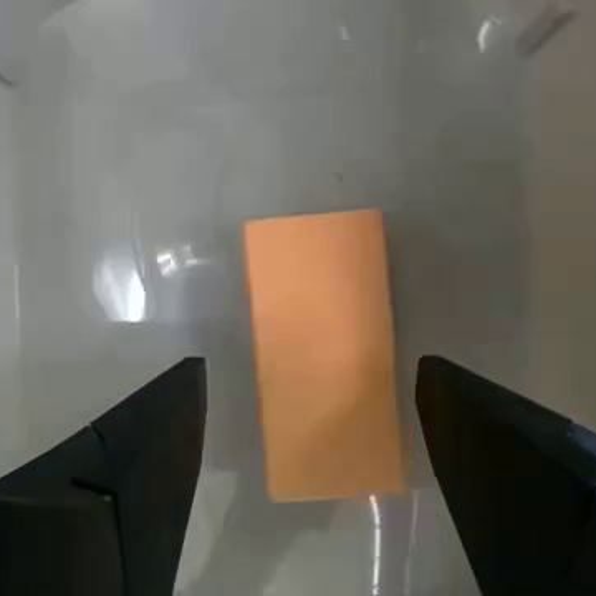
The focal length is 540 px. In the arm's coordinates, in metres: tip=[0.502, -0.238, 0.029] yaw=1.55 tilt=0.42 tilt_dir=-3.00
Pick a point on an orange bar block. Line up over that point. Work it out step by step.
Orange bar block: pixel (318, 351)
Where the gripper would land: (325, 385)
Error right in the image ≈ -0.001 m
Error up in the image ≈ 0.007 m
Image right, in the arm's axes = (cos(yaw), sin(yaw)) = (cos(1.55), sin(1.55)) = (0.021, 1.000)
Image up, in the arm's axes = (-sin(yaw), cos(yaw)) = (-1.000, 0.021)
Move = error right × image right + error up × image up = -0.001 × (0.021, 1.000) + 0.007 × (-1.000, 0.021) = (-0.007, -0.001) m
Target = tip + move = (0.502, -0.238) + (-0.007, -0.001) = (0.495, -0.239) m
Length of the move = √((-0.007)² + (-0.001)²) = 0.007 m
Lined up before the move (within 0.02 m)? 0.007 < 0.02, so yes
